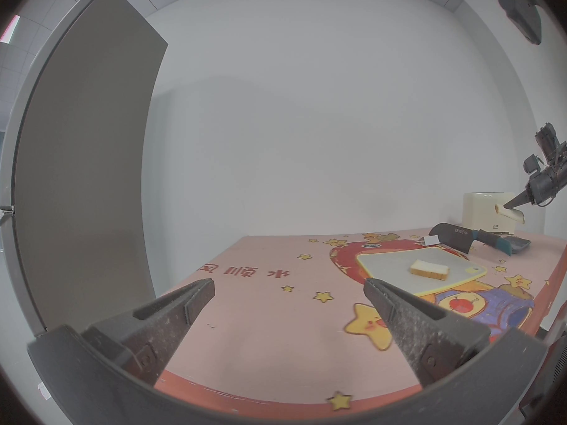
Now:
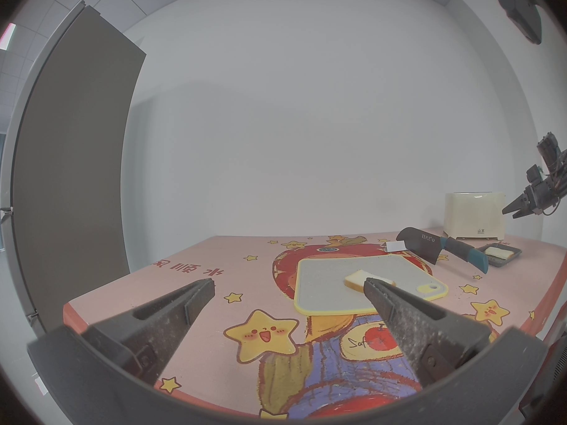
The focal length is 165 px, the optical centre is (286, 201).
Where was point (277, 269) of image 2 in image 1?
[341, 265]
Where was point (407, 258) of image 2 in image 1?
[444, 249]
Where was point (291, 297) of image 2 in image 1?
hidden
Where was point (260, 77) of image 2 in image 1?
[290, 76]
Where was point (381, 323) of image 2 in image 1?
[455, 296]
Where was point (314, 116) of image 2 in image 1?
[346, 117]
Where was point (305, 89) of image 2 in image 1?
[336, 90]
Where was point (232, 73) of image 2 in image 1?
[260, 70]
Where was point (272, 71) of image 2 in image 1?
[302, 71]
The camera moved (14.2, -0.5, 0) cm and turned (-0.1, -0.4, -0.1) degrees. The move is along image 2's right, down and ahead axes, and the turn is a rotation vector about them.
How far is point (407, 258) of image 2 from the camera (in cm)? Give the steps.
In image 1: (444, 249)
Lens distortion: too large to triangulate
Estimated depth ≈ 33.2 cm
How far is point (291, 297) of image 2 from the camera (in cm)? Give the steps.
In image 1: hidden, so can't triangulate
Estimated depth ≈ 23.4 cm
